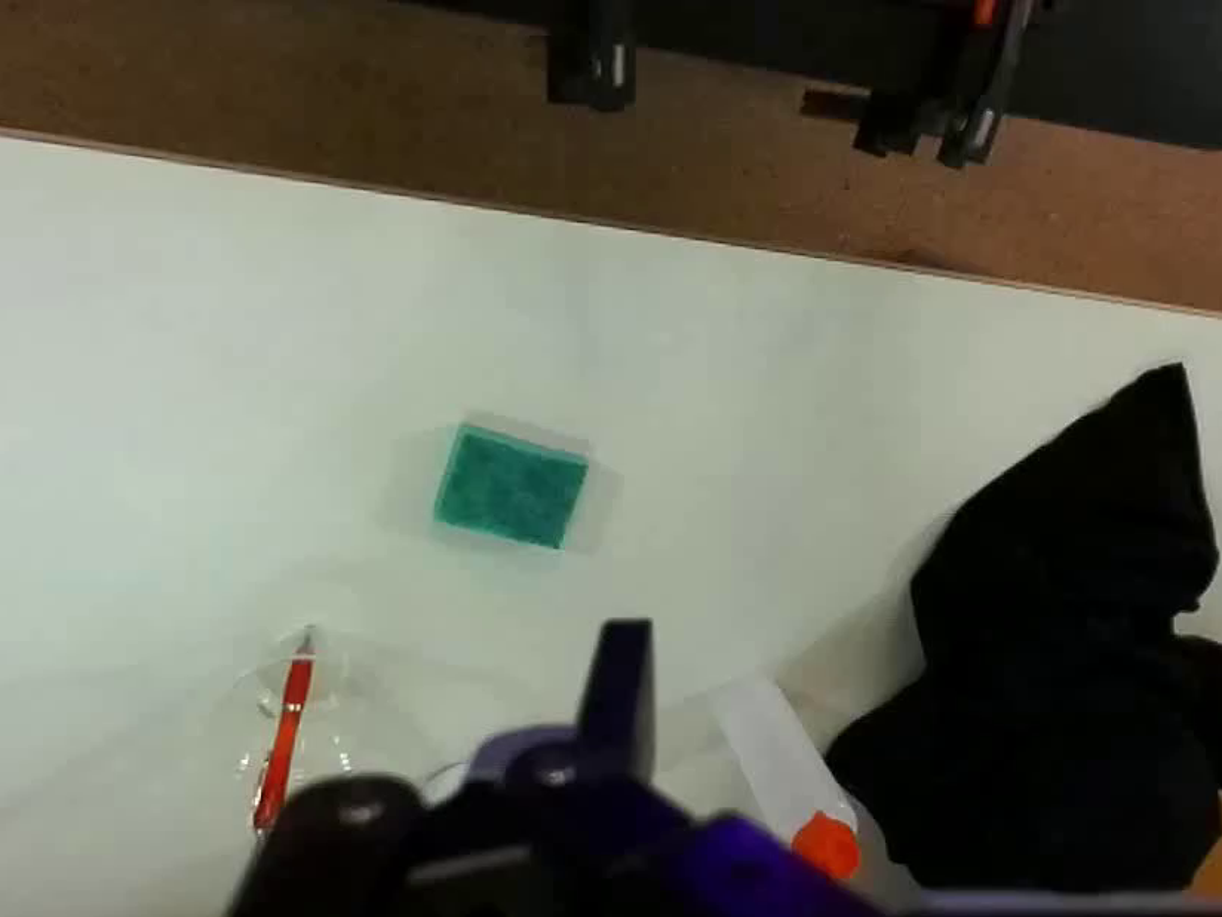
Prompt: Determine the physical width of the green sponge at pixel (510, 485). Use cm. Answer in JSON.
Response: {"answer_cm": 8.3}

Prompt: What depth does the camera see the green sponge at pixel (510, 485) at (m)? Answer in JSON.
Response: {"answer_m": 0.675}

